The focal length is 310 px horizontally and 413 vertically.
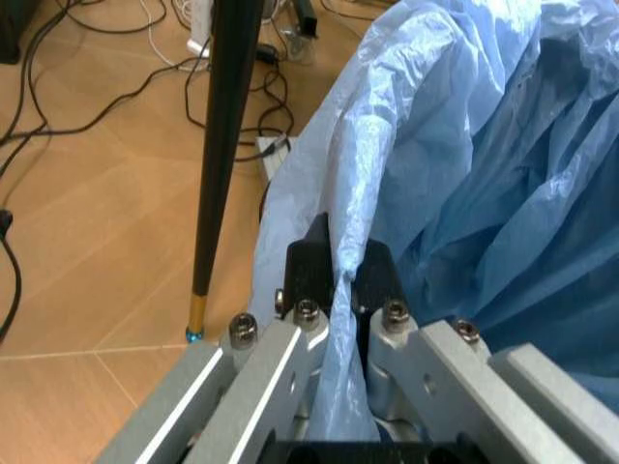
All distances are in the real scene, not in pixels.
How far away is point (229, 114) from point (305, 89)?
863 millimetres

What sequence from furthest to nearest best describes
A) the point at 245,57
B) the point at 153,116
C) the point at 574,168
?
the point at 153,116 > the point at 245,57 > the point at 574,168

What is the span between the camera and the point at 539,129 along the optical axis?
15.5cm

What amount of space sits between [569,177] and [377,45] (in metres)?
0.110

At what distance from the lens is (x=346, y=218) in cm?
9.6

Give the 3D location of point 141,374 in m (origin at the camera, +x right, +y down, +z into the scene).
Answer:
(-0.279, 0.177, 0.522)

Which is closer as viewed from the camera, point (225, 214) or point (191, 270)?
point (191, 270)

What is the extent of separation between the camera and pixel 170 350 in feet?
1.815

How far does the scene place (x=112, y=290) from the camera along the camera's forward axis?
58.3 cm

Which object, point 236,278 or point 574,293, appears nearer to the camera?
point 574,293

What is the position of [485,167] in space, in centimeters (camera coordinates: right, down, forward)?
(9.5, -2.7, 16.7)

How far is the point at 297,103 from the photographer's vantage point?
1.094 meters

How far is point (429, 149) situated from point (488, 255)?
73 millimetres

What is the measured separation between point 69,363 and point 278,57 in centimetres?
102.0

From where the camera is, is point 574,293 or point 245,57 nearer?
point 574,293

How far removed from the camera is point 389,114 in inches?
4.23

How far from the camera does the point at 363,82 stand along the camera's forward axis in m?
0.110

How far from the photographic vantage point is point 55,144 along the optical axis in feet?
2.375

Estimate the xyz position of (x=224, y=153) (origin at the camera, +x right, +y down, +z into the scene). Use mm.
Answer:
(-102, -75, 384)

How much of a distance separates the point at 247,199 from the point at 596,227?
2.285ft

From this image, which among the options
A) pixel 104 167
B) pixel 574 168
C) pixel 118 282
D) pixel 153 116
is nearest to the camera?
pixel 574 168

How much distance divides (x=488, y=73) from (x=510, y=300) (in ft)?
0.348

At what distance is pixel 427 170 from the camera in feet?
0.493
